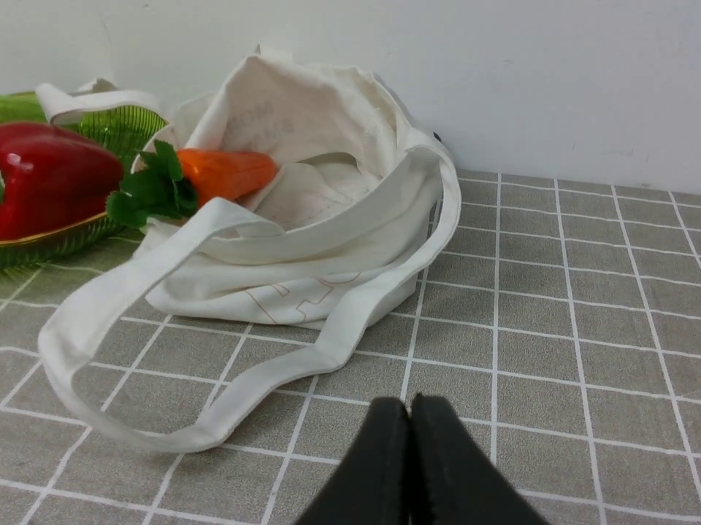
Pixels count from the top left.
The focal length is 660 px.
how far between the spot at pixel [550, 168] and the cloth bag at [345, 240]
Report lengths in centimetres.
25.6 cm
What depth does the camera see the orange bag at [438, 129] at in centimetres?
orange bag not found
